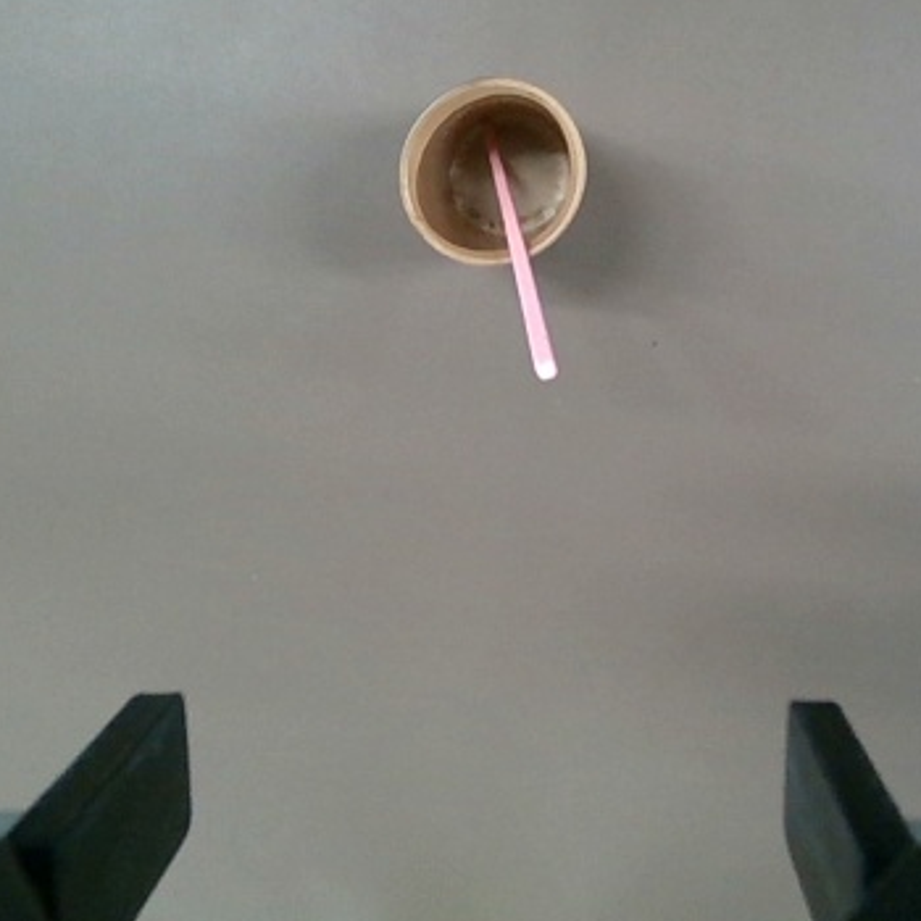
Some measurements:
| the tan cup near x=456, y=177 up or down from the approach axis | up |
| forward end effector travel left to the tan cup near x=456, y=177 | 41.0 centimeters |
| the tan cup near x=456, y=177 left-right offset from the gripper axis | left: 4.4 centimeters |
